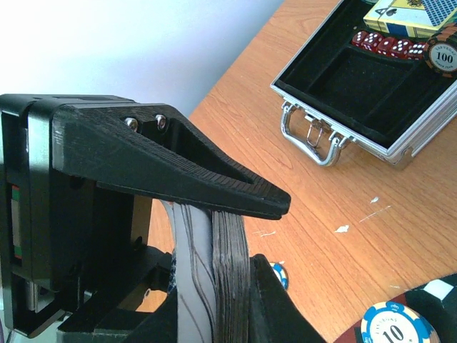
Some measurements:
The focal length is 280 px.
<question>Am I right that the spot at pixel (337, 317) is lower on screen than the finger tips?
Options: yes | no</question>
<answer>yes</answer>
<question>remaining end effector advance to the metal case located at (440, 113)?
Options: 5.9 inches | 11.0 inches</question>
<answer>5.9 inches</answer>
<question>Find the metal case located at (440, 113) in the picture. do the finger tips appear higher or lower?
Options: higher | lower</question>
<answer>lower</answer>
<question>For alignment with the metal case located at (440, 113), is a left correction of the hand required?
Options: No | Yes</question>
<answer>No</answer>
